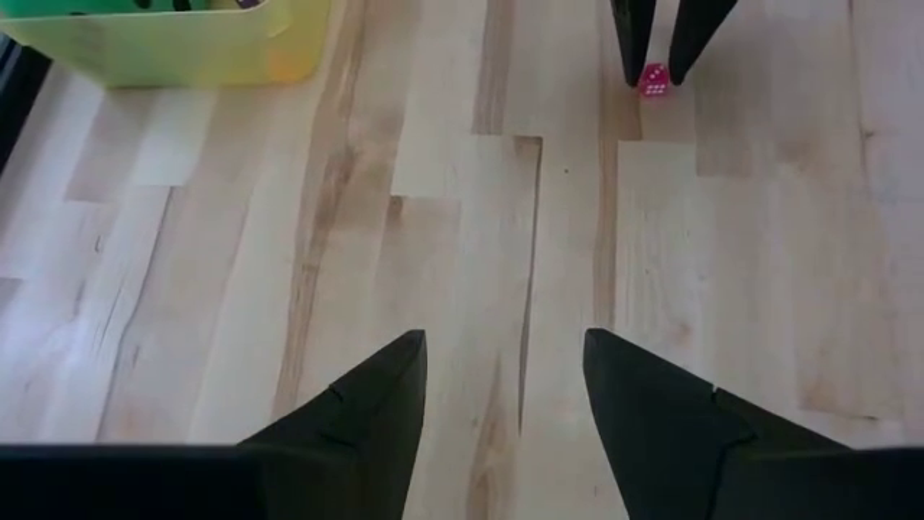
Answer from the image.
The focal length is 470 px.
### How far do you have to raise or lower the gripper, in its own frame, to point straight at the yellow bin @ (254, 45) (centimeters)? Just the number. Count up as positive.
8.3

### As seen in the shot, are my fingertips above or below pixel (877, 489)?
above

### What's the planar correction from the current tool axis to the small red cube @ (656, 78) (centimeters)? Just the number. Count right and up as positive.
[10.2, 6.5]

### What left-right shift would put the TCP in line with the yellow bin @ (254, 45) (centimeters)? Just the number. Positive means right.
-13.5

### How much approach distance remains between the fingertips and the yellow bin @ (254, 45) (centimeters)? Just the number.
20.3

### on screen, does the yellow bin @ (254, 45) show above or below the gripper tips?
above

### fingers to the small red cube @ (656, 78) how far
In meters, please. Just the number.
0.234

